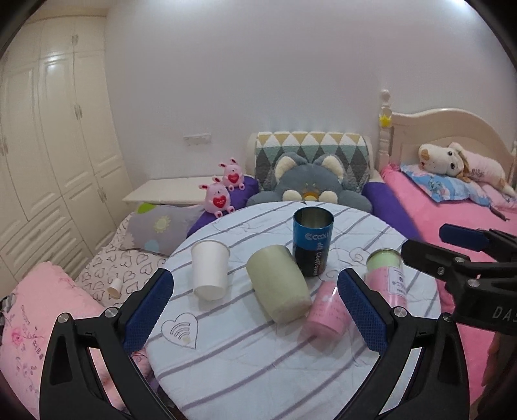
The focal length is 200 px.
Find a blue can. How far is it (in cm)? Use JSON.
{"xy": [312, 246], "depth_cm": 29.6}
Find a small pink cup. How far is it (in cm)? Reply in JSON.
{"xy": [326, 310], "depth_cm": 21.8}
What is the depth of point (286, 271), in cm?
27.4
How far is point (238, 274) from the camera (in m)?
0.36
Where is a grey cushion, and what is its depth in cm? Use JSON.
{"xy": [310, 187], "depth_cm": 95.4}
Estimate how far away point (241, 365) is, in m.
0.21
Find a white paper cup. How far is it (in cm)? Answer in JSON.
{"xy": [209, 270], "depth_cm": 30.3}
